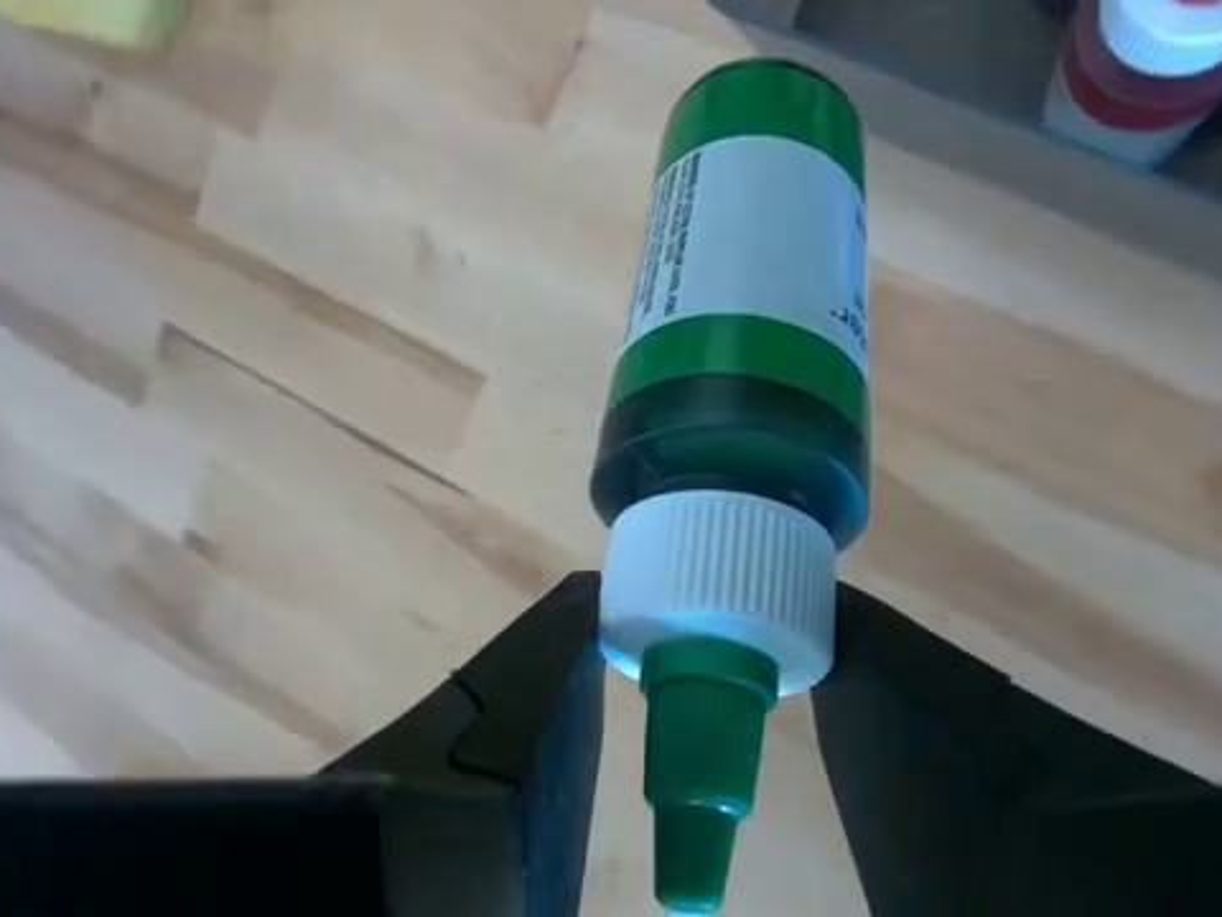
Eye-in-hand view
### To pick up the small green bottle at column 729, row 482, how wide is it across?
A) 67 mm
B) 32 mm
B

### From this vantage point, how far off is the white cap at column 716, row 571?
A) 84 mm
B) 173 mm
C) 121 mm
A

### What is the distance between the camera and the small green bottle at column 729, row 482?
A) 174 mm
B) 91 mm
B

